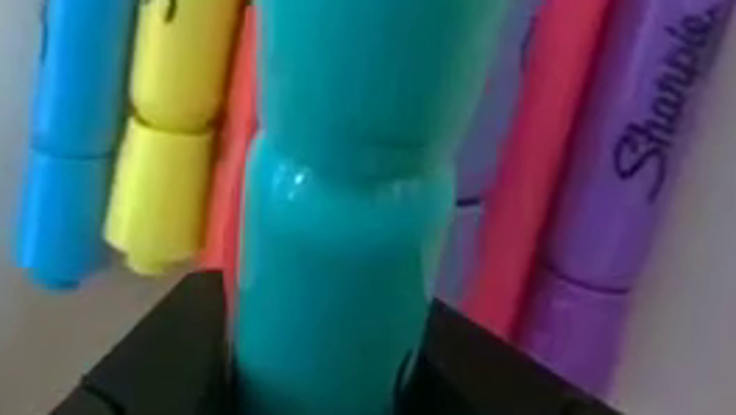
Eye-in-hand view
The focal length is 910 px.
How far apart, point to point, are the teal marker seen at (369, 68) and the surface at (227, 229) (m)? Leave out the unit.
0.095
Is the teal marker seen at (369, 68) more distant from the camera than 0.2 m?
no
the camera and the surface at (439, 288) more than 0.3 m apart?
no
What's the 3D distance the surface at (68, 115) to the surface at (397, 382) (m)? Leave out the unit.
0.092
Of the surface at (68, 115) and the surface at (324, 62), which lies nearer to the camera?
surface at (324, 62)
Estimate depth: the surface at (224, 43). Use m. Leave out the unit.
0.150
